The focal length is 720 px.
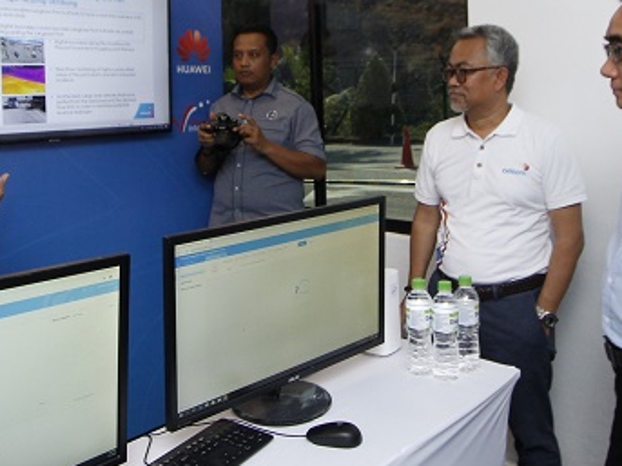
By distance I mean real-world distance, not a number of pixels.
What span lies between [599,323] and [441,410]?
1301 mm

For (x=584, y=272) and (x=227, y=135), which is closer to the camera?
(x=584, y=272)

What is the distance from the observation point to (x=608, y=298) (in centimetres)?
198

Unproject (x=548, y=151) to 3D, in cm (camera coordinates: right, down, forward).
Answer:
(81, -28, 246)

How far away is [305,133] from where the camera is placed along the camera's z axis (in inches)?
131

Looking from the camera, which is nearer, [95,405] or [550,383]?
[95,405]

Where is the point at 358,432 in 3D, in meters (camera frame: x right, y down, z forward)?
(0.10, 0.41, 1.54)

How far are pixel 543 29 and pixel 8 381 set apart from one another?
7.64 ft

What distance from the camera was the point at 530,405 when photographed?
8.36 ft

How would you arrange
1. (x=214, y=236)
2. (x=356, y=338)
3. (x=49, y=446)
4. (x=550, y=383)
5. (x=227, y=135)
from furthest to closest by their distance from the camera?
(x=227, y=135)
(x=550, y=383)
(x=356, y=338)
(x=214, y=236)
(x=49, y=446)

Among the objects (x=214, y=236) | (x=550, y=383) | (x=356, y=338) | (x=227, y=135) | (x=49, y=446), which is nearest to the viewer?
(x=49, y=446)

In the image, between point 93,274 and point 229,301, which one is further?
point 229,301

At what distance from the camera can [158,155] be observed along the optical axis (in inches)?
134

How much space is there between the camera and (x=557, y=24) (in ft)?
8.81

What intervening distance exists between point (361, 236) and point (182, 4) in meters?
2.15

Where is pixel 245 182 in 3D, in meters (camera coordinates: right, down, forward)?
(-0.31, -0.25, 3.37)

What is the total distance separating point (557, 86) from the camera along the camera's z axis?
272cm

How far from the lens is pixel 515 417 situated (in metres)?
2.57

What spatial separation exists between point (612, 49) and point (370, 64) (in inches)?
68.4

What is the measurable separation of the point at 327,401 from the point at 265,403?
0.14 meters

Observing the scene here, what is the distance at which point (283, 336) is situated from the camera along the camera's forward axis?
1669 millimetres

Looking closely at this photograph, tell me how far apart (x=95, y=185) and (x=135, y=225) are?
28 cm

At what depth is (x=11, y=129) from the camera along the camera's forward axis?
9.37 feet
